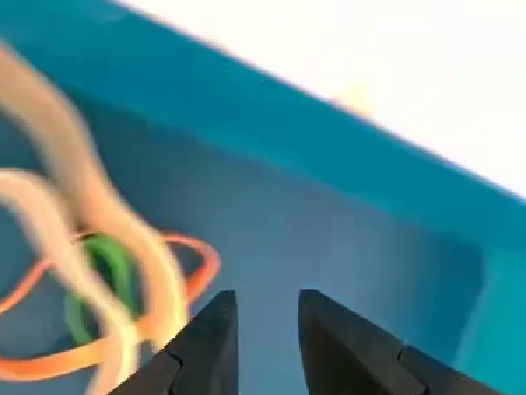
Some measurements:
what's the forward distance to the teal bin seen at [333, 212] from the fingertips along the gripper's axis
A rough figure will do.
63 mm

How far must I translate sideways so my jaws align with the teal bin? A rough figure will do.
right 30 mm

